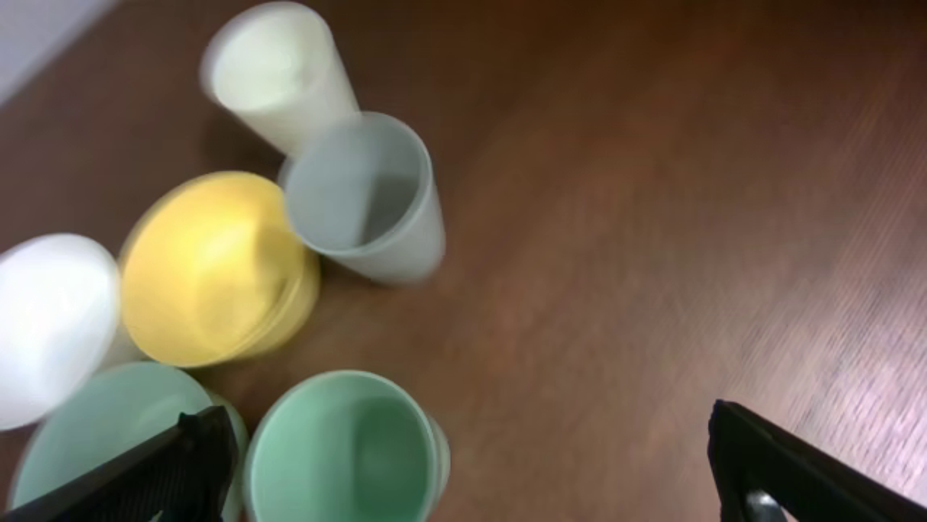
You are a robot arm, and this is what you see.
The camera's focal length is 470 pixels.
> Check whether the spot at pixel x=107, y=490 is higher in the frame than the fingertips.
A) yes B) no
B)
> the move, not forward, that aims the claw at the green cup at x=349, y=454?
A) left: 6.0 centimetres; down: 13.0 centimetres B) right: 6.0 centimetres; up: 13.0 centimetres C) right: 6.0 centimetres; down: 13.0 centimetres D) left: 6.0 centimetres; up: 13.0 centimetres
A)
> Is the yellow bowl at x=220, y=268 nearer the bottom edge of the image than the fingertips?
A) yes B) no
B)
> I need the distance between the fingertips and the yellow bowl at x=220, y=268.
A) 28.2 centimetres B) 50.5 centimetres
A)
